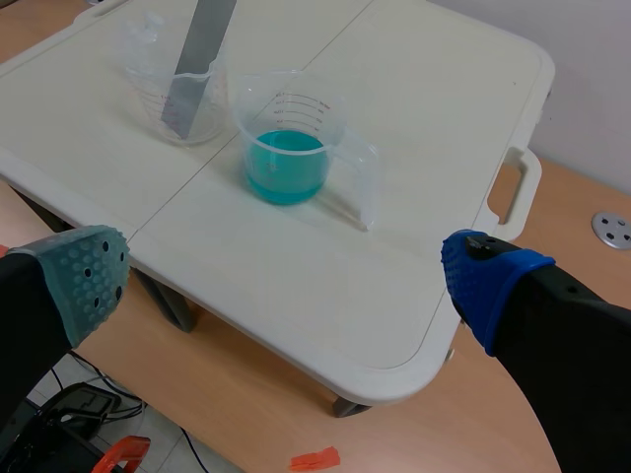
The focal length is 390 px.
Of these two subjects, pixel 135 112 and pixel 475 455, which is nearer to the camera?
pixel 135 112

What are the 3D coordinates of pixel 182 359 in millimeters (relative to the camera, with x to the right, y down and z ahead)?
(-182, 164, 504)

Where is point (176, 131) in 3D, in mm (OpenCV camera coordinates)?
(-146, -104, 388)

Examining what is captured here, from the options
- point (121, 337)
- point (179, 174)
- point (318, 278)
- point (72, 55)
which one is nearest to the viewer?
point (318, 278)

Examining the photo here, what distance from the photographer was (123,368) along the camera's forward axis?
49.0 cm

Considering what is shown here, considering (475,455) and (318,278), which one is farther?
(475,455)

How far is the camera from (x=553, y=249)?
61.9 centimetres

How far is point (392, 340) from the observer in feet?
1.060

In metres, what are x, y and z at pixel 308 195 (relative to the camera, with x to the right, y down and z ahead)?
(-0.012, -0.037, 0.368)

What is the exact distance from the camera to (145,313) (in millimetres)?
529

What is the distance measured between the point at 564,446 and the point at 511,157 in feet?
1.498

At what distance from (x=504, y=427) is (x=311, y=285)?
0.360 metres

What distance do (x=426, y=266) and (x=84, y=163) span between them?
0.347 meters

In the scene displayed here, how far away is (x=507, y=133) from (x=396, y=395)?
35.4 cm

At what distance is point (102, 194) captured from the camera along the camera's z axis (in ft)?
1.180

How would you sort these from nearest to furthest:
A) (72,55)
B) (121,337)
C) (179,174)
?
1. (179,174)
2. (72,55)
3. (121,337)

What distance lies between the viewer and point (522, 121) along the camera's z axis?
487mm

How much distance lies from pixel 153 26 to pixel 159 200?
0.543 feet

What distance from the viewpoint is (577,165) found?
725 mm

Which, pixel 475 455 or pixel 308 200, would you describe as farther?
pixel 475 455

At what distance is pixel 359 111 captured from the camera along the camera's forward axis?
18.08 inches

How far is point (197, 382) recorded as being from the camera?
0.491 metres

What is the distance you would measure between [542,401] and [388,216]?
313 mm
